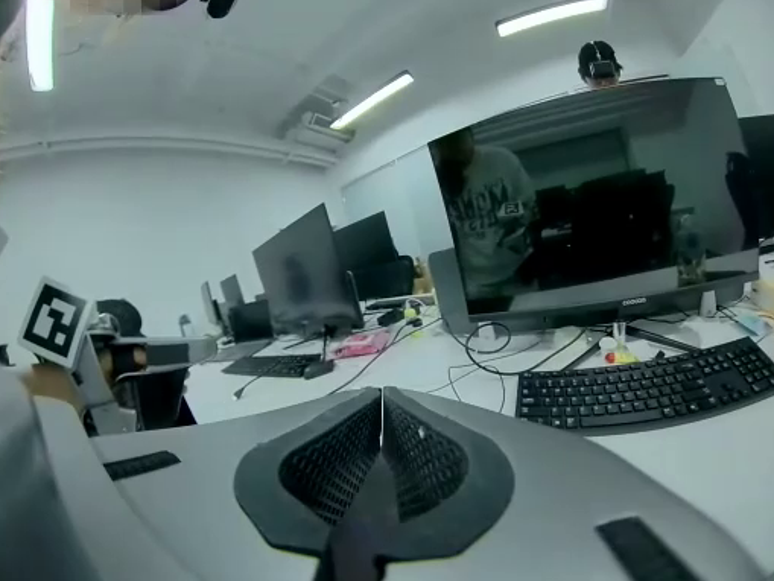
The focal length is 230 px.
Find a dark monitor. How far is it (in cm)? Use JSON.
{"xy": [307, 286], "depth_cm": 76.6}
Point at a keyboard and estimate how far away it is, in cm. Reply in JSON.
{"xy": [260, 365], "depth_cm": 73.1}
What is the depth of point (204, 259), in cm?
231.5
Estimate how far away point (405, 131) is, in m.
2.88
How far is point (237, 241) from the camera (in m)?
2.65
